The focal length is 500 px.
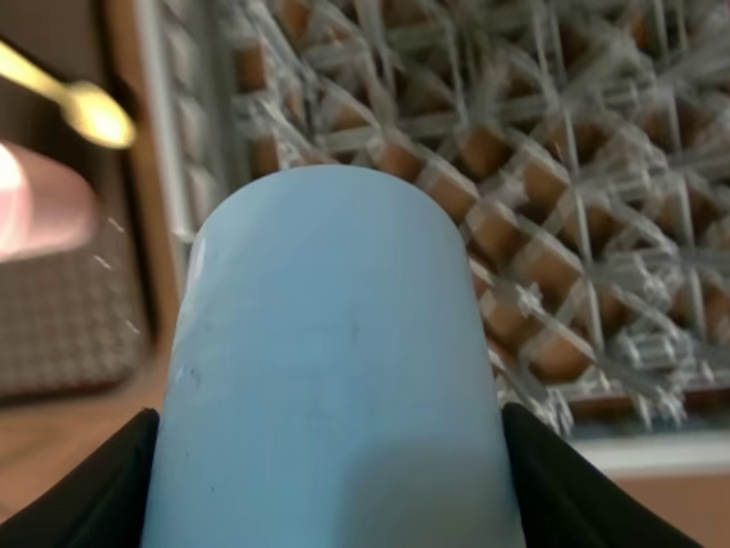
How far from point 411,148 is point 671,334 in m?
0.188

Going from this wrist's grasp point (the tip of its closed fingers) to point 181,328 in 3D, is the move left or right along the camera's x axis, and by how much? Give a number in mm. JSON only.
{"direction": "left", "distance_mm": 28}

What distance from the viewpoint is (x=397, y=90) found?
0.312 m

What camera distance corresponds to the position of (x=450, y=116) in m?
0.309

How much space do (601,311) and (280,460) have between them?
281mm

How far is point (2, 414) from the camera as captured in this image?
364mm

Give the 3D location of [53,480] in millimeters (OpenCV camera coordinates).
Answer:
(-45, 30, 67)

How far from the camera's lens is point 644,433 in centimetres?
30.5

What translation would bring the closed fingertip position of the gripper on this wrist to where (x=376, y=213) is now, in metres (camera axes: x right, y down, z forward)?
(0.011, -0.046, 0.004)

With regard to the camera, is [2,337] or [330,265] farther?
[2,337]

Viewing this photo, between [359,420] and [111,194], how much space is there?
13.20 inches

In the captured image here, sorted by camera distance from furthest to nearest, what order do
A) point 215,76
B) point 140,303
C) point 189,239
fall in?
point 140,303 → point 215,76 → point 189,239

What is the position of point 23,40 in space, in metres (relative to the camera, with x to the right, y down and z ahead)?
(-0.256, -0.175, 0.345)

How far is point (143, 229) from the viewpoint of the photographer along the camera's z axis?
1.136 ft

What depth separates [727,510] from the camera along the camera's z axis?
1.046 feet

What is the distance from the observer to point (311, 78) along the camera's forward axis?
316 millimetres

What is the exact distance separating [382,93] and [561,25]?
4.35 inches

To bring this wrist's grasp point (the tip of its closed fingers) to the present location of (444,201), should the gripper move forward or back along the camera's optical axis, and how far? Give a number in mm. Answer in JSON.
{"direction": "forward", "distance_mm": 224}

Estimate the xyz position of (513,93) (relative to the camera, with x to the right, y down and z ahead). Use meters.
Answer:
(0.088, -0.108, 0.304)

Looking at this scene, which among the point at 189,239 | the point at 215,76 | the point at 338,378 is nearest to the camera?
the point at 338,378

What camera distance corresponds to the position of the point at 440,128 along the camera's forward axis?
0.311 m

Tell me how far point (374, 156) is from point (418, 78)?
2.13 inches

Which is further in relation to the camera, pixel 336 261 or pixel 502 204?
pixel 502 204

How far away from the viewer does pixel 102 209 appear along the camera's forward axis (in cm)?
34.6

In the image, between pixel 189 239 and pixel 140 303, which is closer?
pixel 189 239

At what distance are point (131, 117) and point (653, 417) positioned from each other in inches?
15.58

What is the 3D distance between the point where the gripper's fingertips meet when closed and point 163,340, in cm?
29.1
